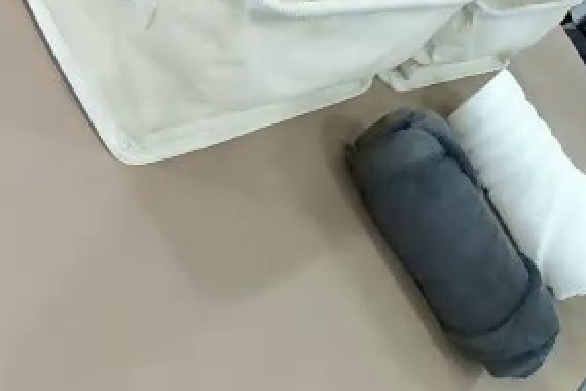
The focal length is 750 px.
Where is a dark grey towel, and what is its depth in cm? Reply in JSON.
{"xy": [416, 178], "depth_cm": 51.0}
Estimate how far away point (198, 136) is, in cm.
44.7
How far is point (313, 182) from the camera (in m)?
0.52
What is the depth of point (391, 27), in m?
0.47
